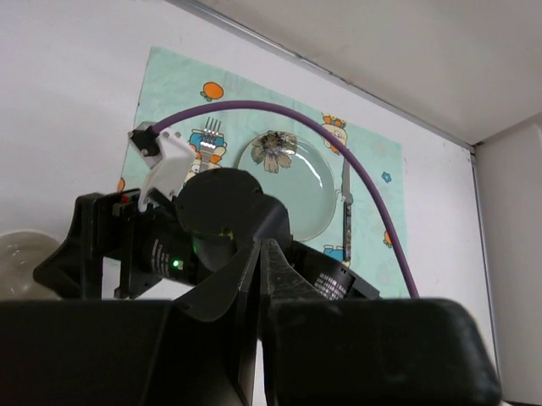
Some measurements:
[INFO] the point at (291,45) distance to camera (m): 0.685
[INFO] camera proximity the point at (320,114) vs the point at (246,187): point at (246,187)
[INFO] d(the point at (452,163), the point at (172,22)) (m): 0.740
[INFO] the point at (148,117) depth (m): 0.499
[INFO] distance the point at (291,45) to the point at (246,187) (m): 0.568
[INFO] estimated depth of the point at (35,195) (m): 0.403
[INFO] est. distance the point at (148,117) to the point at (320,114) (m): 0.339
